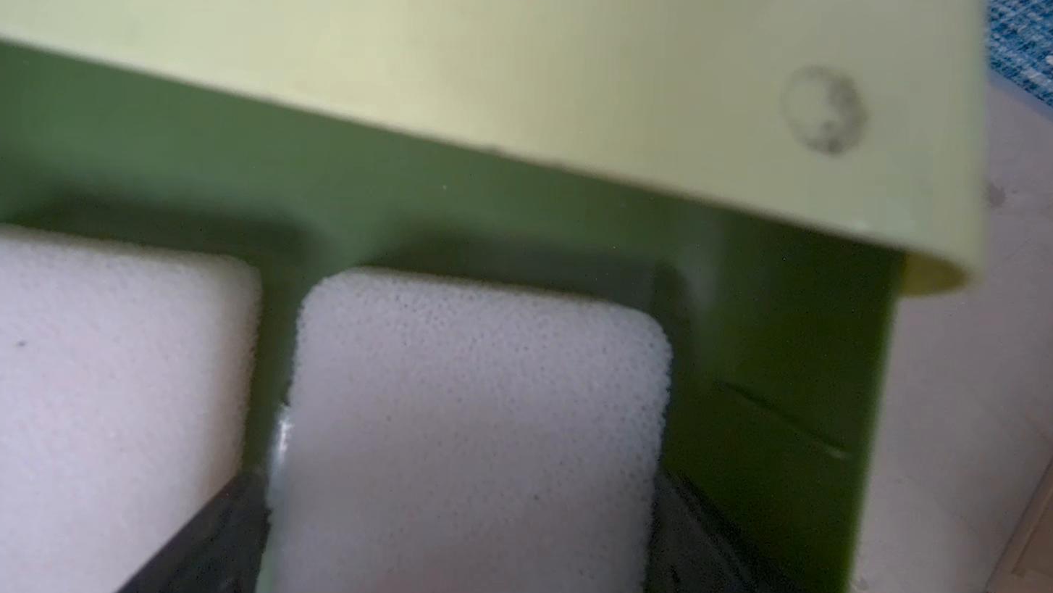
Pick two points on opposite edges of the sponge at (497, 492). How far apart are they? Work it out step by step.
Physical span: about 7.1 cm
Endpoints: (274, 465), (650, 512)
Apparent span = sqrt((650 - 274)^2 + (512 - 465)^2) = 379 px
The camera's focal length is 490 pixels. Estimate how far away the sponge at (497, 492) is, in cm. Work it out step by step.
Distance from the camera = focal length * physical span / apparent span = 490 * 7.1 / 379 = 9.2 cm
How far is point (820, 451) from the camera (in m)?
0.078
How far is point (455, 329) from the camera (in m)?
0.091
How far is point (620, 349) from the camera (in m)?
0.093
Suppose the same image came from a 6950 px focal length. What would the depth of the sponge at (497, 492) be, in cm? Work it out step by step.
Distance from the camera = focal length * physical span / apparent span = 6950 * 7.1 / 379 = 130.2 cm
